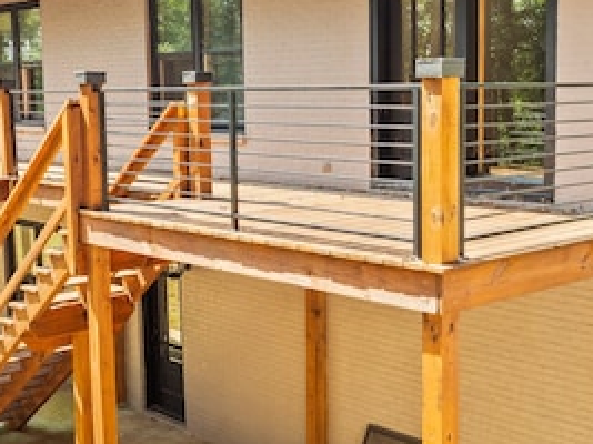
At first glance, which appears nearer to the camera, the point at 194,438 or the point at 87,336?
the point at 87,336

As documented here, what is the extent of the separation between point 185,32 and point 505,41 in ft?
14.3

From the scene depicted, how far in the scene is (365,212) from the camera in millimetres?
7338

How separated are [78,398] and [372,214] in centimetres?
358

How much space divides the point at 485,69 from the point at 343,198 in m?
1.64

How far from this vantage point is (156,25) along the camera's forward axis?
11.2m

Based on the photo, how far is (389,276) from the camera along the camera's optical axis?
5414mm

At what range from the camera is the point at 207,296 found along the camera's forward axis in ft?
35.2

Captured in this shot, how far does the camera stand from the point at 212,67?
1066 cm

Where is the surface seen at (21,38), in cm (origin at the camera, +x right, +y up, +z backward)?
(-393, 261, -1360)

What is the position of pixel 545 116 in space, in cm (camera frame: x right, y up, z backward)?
(207, 87, -783)

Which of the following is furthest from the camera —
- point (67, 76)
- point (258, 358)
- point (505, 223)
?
point (67, 76)

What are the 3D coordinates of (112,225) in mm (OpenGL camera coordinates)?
(-1477, -29, -7602)

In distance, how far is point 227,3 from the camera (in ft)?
34.0

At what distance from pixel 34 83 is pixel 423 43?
693cm

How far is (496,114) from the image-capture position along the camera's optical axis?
8.42 meters

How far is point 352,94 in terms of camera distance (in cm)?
889

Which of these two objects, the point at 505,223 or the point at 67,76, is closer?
the point at 505,223

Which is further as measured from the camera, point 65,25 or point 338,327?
point 65,25

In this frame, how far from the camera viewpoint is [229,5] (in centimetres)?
1034

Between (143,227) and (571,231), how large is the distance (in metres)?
3.18

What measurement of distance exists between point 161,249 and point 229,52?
3.83 metres

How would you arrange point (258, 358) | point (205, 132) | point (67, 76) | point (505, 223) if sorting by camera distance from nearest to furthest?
point (505, 223), point (205, 132), point (258, 358), point (67, 76)
